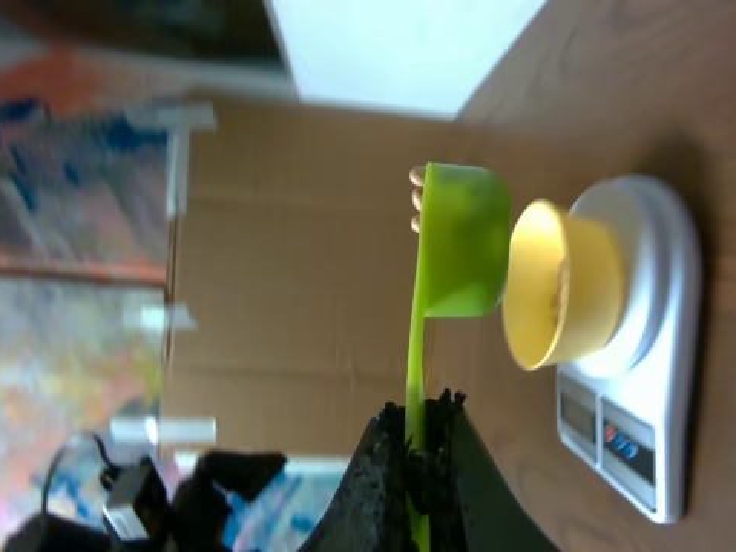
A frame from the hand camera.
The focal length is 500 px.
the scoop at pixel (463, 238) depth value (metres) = 0.124
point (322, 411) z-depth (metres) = 1.153
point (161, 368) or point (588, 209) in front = point (588, 209)
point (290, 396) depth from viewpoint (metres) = 1.151
